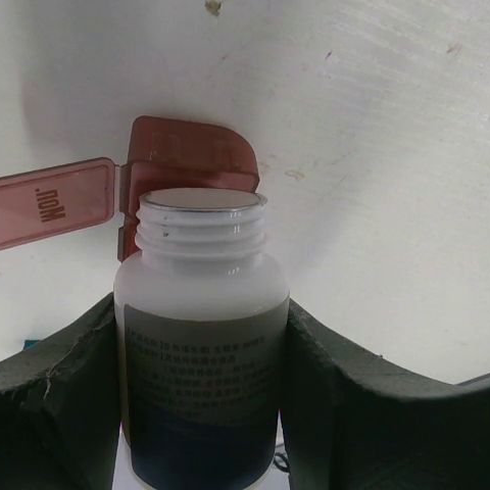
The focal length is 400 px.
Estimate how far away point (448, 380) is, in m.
0.274
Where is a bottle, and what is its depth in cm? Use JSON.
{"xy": [202, 298], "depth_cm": 9.7}
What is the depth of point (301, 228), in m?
0.161
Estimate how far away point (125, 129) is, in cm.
13.1
